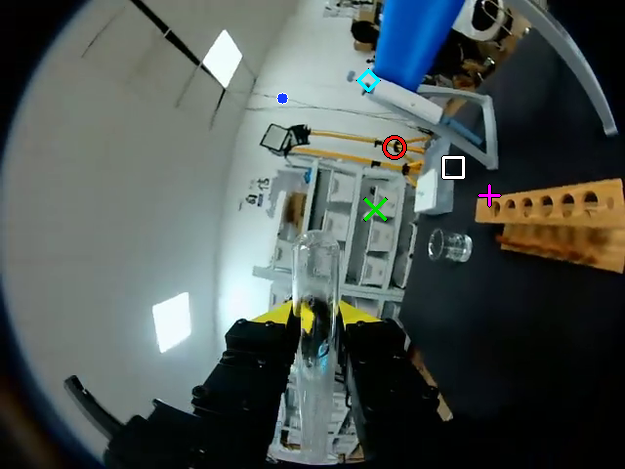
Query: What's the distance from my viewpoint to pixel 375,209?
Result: It's about 1.79 metres away.
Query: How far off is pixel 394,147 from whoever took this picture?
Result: About 1.83 metres from the camera.
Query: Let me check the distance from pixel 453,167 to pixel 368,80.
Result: I get 0.37 metres.
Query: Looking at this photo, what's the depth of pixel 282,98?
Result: Its depth is about 2.41 metres.
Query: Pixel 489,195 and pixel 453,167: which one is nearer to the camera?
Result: Pretty sure it's pixel 489,195.
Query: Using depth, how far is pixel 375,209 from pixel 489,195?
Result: Roughly 1.52 metres in a straight line.
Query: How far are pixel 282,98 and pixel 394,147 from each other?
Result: Looks like 1.68 metres.
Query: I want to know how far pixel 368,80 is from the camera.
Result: Maybe 0.23 metres.
